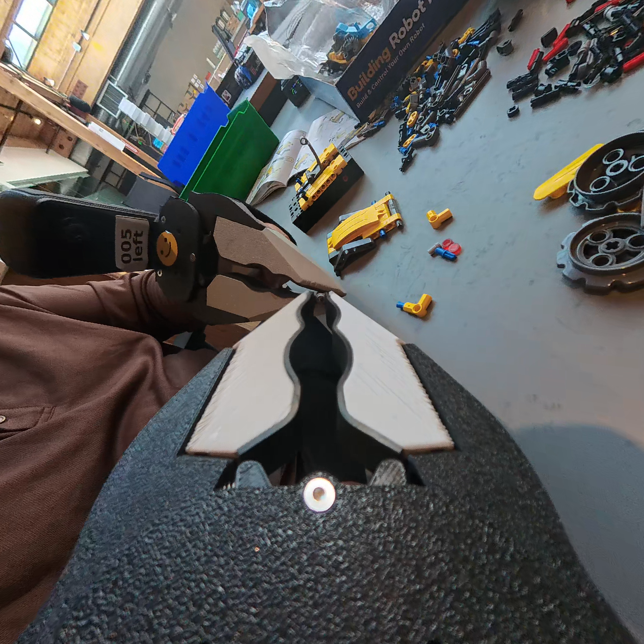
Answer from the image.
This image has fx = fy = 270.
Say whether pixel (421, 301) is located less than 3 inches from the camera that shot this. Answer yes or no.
no
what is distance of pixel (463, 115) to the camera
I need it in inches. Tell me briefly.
The depth of pixel (463, 115) is 9.7 inches.
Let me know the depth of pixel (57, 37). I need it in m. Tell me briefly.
The camera sees pixel (57, 37) at a depth of 4.227 meters.
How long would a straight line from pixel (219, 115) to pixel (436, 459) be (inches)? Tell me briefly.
The estimated distance from pixel (436, 459) to pixel (219, 115) is 41.3 inches.
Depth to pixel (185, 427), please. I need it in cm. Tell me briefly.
Pixel (185, 427) appears at a camera distance of 6.8 centimeters.
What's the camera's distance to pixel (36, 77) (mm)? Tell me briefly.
Pixel (36, 77) sits 4274 millimeters from the camera.
